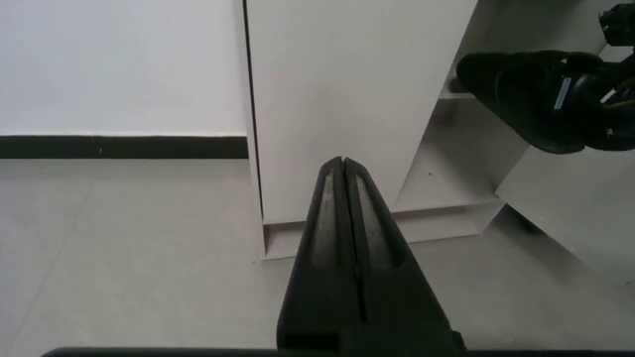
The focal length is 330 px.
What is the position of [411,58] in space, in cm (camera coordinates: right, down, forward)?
(9.1, -11.7, 30.7)

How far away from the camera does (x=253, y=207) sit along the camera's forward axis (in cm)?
60.5

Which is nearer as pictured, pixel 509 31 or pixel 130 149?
pixel 509 31

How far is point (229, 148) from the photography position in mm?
657

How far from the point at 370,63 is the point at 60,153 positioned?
649 mm

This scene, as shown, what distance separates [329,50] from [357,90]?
2.09 inches

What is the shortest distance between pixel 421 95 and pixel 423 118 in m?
0.03

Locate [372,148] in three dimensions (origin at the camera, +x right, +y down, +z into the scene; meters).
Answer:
(0.067, -0.039, 0.384)

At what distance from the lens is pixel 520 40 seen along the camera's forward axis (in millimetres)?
482

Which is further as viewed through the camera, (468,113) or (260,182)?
(468,113)

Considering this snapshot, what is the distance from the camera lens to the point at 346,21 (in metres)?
0.27

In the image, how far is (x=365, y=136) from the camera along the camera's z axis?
0.37m

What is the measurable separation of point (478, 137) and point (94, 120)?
0.71m

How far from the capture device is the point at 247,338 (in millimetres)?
471

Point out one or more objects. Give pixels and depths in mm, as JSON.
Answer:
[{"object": "floor", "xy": [118, 259], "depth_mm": 529}]

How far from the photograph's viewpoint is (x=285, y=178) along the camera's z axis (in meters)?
0.38

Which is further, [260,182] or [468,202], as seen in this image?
[468,202]

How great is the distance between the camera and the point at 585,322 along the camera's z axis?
20.71 inches
